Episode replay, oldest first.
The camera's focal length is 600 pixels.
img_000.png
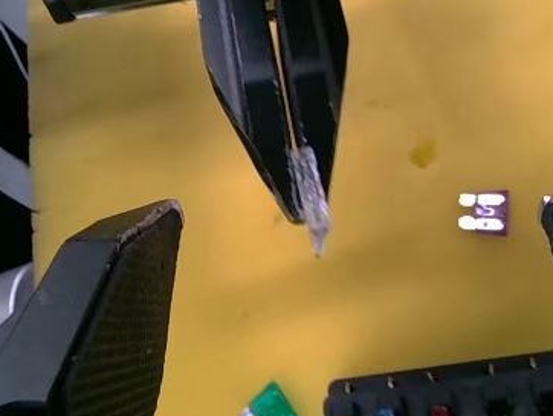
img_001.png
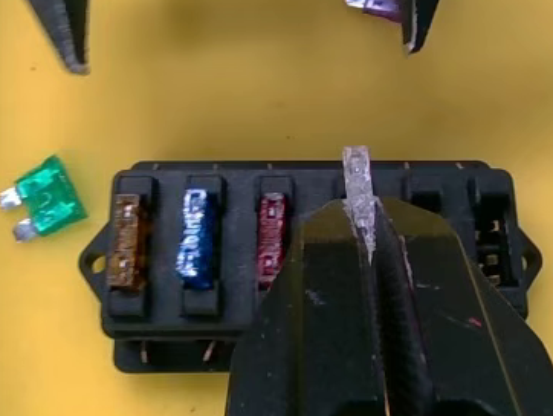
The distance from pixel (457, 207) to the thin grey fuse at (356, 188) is 3.2cm.
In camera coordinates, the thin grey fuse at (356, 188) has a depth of 10.4cm.
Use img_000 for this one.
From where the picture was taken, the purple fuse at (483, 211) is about 22.4cm away.
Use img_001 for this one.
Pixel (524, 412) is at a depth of 5.9cm.
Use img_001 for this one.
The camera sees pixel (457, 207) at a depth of 12.5cm.
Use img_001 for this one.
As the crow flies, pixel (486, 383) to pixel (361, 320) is 1.4cm.
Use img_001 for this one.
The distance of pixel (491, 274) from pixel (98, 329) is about 9.1cm.
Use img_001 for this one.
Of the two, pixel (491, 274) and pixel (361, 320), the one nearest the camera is pixel (361, 320).
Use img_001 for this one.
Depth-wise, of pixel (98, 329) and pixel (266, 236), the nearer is pixel (266, 236).
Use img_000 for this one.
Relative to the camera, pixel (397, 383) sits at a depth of 19.6cm.
